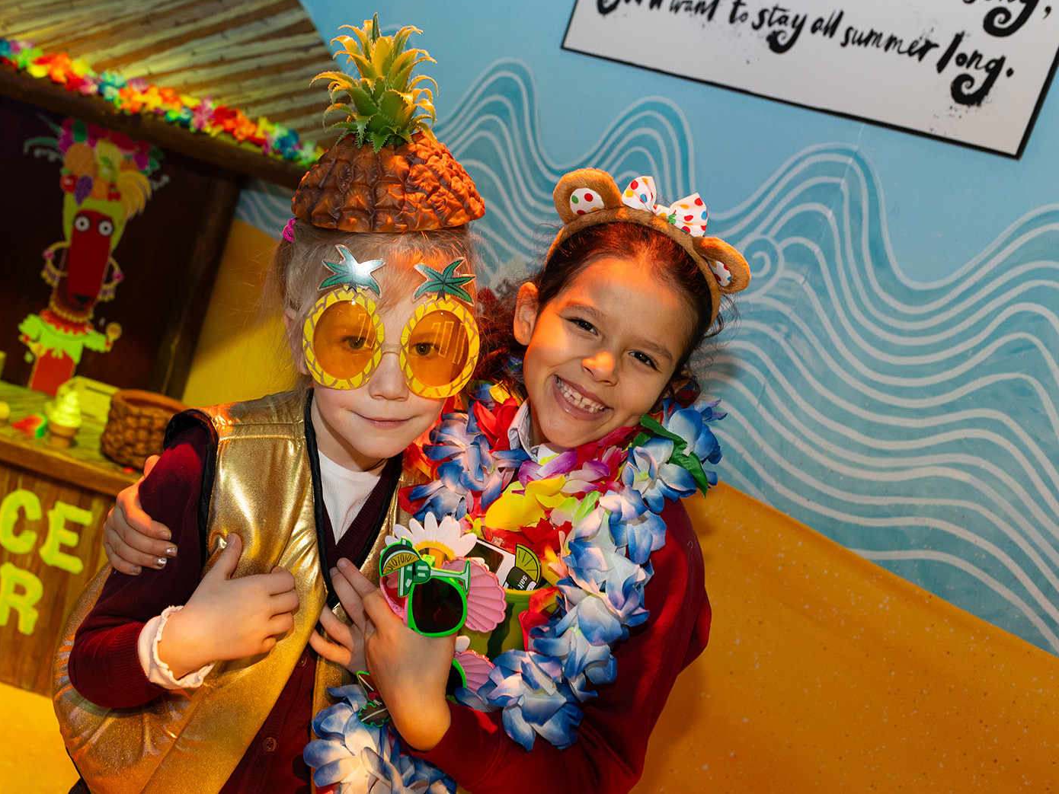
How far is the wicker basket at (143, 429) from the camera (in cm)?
246.9
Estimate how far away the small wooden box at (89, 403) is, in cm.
279.9
